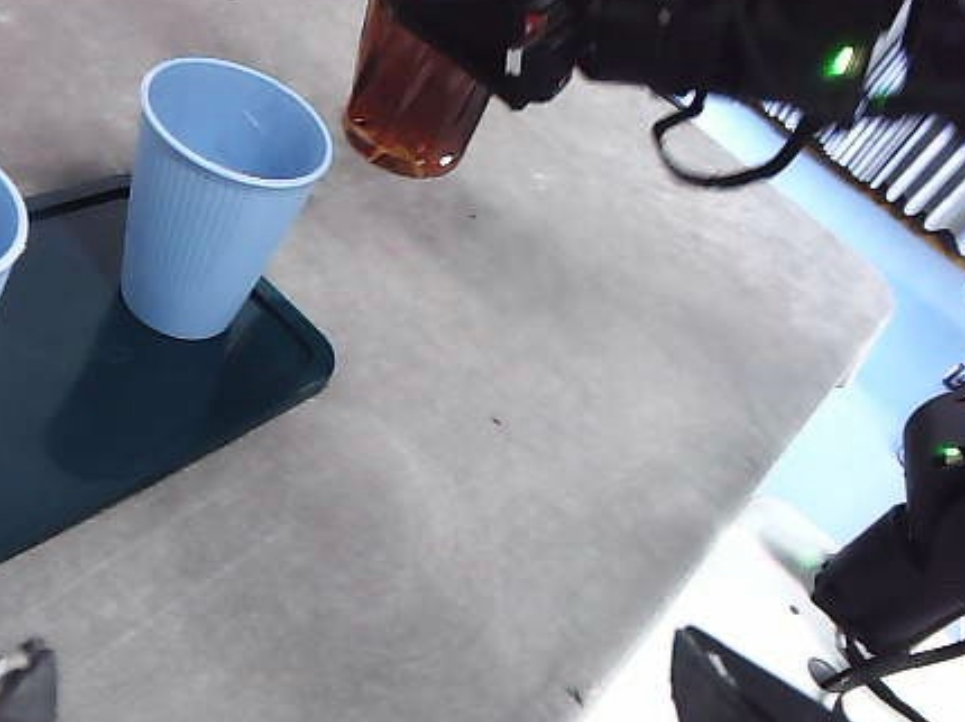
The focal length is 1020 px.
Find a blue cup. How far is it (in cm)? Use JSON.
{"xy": [232, 149], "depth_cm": 47.2}
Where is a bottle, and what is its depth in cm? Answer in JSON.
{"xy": [411, 113], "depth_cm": 60.7}
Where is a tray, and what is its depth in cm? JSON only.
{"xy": [84, 404], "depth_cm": 43.4}
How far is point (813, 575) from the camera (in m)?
0.573
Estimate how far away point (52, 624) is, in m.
0.370
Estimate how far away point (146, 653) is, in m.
0.378
